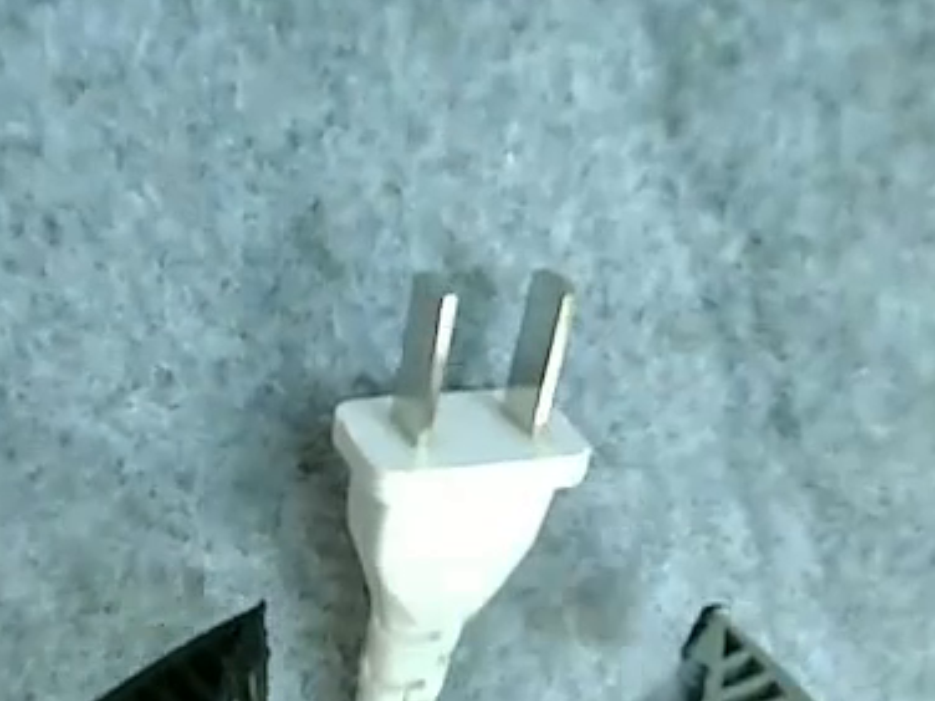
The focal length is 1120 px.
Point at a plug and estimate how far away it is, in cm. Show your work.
Pixel: (458, 473)
Opposite edges: (349, 508), (558, 491)
Apparent span = √((558 − 349)² + (508 − 491)²) = 210 px
True span ≈ 2.0 cm
Distance from the camera = focal length × true span ÷ apparent span = 1120 × 2.0 ÷ 210 = 10.7 cm
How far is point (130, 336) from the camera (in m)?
0.115
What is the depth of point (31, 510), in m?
0.125
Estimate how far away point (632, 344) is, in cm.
11.4
